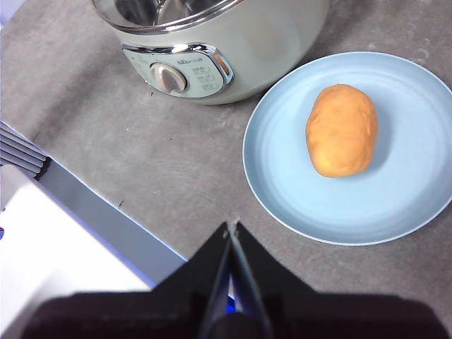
<question>With scissors working down from the picture's top, which of the lid or the potato do they reach first?
1) the lid 2) the potato</question>
<answer>1</answer>
<question>To keep the lid from colliding with the potato, which sideways direction in the image should it not be moved, right or left?
1) left 2) right</question>
<answer>2</answer>
<question>To hold on to the lid with a single half-width crop, which side should I cut away, left or right?
1) left 2) right</question>
<answer>2</answer>
<question>For the shortest reach from an image edge to the potato, should the arm enter from the left or right edge?
1) right 2) left</question>
<answer>1</answer>
<question>With pixel rows counted downward from the top edge, which has the smaller row number, the lid or the potato?
1) the potato 2) the lid</question>
<answer>2</answer>
